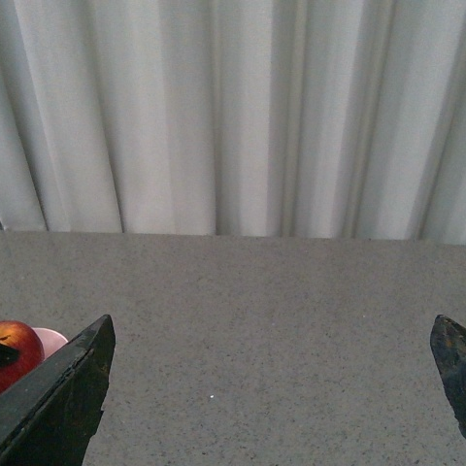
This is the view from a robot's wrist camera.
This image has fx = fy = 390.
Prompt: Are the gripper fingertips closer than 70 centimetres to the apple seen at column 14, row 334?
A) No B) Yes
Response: B

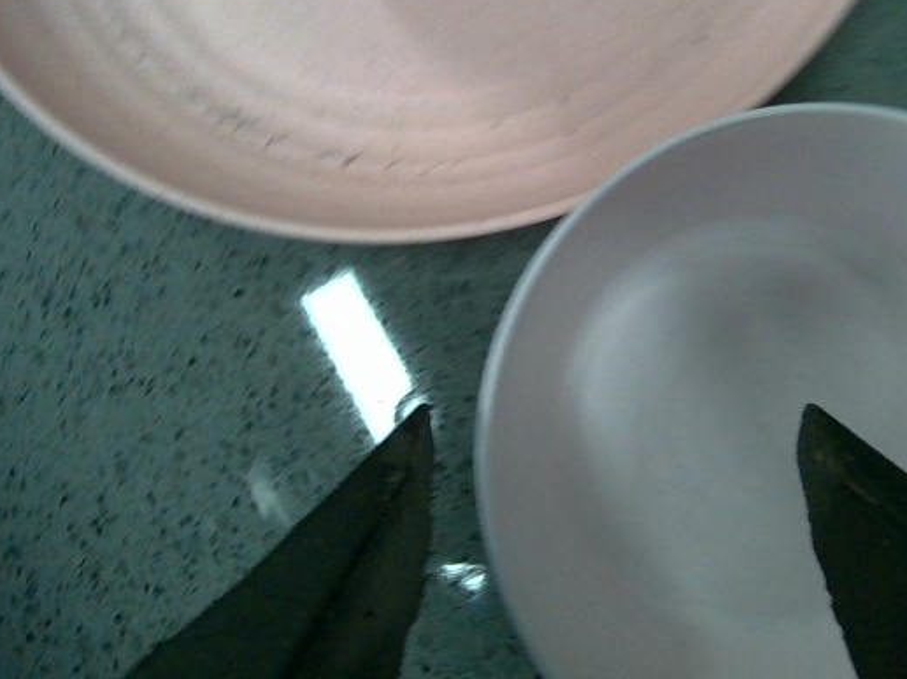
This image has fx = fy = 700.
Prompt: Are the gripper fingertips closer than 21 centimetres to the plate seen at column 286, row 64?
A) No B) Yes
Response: B

